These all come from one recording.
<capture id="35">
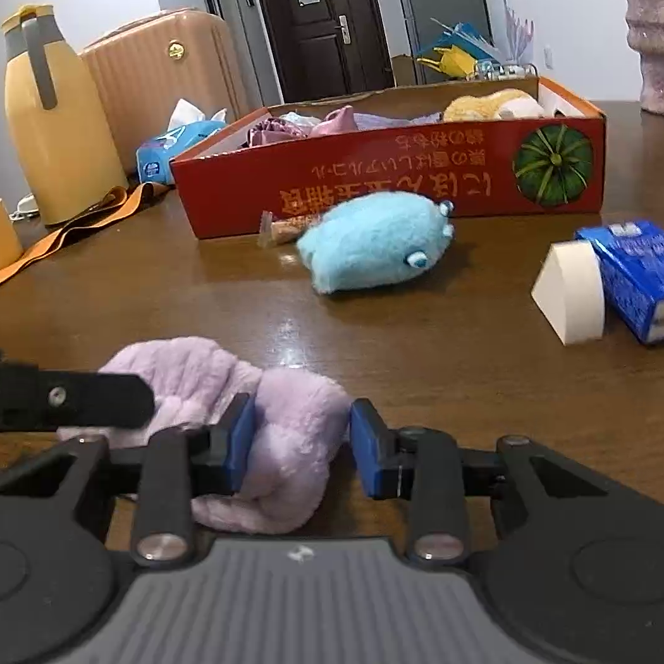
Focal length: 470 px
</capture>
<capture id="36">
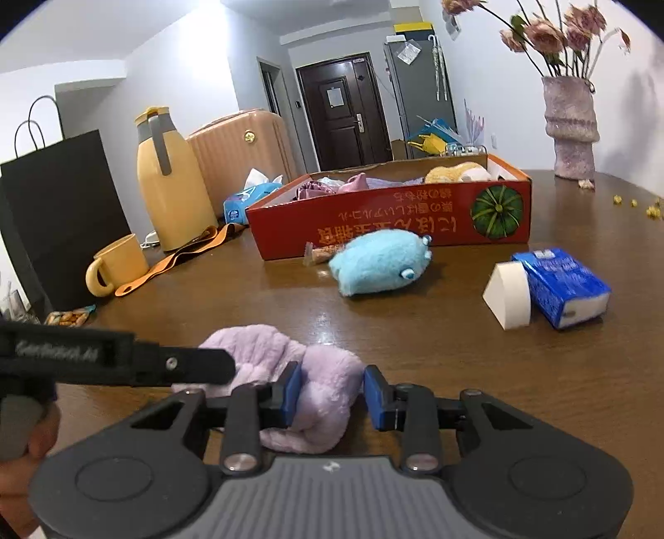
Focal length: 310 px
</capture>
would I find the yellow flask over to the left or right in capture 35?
left
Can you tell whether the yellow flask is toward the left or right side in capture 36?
left
